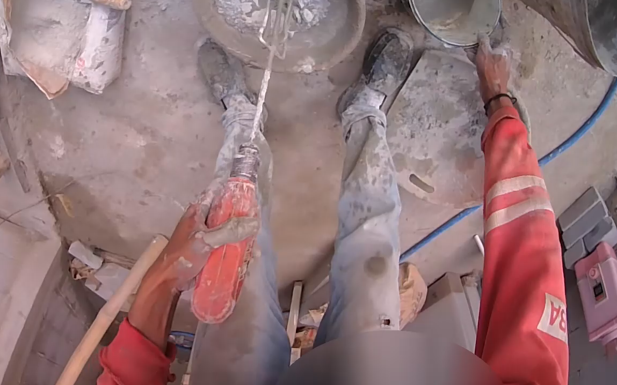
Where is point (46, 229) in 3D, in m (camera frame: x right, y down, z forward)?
(-1.304, 0.203, 1.276)

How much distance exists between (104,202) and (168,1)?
0.93 meters

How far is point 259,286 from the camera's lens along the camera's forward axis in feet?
1.77

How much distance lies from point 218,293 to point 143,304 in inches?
3.25

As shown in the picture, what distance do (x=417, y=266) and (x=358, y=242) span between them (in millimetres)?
1060

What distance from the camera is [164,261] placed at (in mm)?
321

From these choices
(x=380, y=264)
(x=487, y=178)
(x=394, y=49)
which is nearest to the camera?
(x=487, y=178)

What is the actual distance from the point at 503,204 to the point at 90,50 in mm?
833

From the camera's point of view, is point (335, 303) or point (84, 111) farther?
point (84, 111)

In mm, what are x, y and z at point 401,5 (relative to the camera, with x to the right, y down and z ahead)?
(241, -415, 650)

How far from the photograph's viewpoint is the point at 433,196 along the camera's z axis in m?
0.95

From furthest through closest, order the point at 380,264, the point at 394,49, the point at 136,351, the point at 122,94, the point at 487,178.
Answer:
1. the point at 122,94
2. the point at 394,49
3. the point at 380,264
4. the point at 487,178
5. the point at 136,351

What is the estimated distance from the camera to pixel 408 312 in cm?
130.6

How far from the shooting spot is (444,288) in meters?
1.50

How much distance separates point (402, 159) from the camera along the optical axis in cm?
98.1

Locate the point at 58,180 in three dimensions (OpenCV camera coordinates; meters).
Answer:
(-1.002, -0.047, 1.059)

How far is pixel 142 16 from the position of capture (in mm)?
640

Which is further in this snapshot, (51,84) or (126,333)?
(51,84)

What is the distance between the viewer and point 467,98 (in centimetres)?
82.8

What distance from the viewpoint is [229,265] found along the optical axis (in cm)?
33.8

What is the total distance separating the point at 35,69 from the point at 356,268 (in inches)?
32.64

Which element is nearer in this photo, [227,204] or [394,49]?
[227,204]

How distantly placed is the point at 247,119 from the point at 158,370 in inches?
22.61
